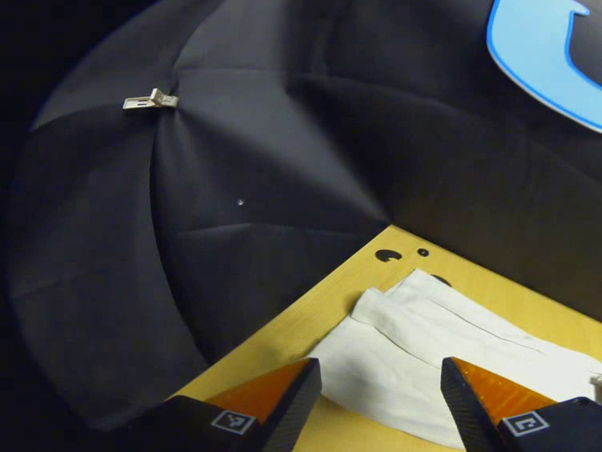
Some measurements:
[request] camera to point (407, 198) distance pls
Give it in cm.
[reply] about 43.0 cm
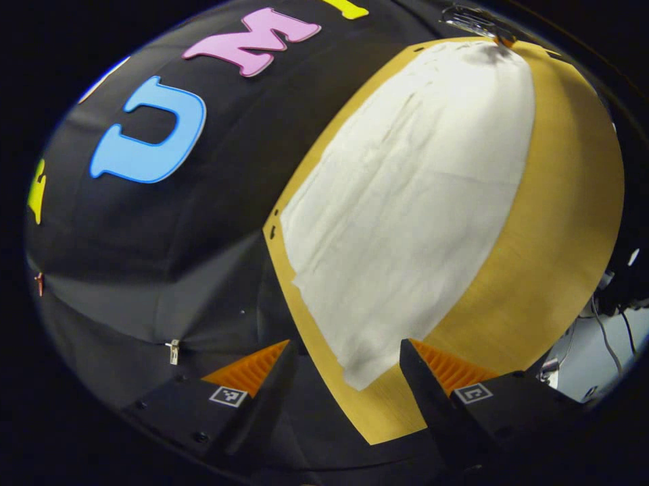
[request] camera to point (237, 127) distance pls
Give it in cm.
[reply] about 47.1 cm
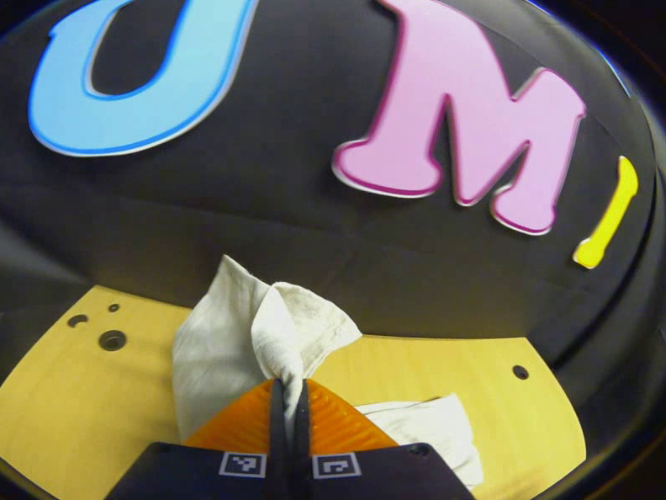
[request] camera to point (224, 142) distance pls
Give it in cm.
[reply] about 22.2 cm
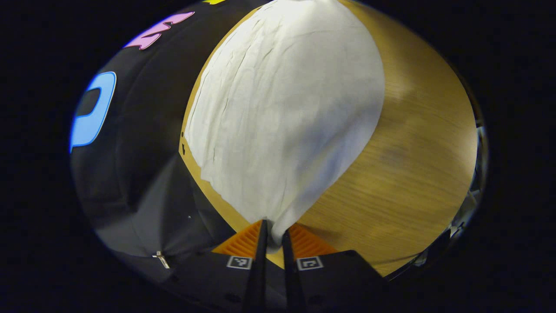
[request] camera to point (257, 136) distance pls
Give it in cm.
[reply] about 16.6 cm
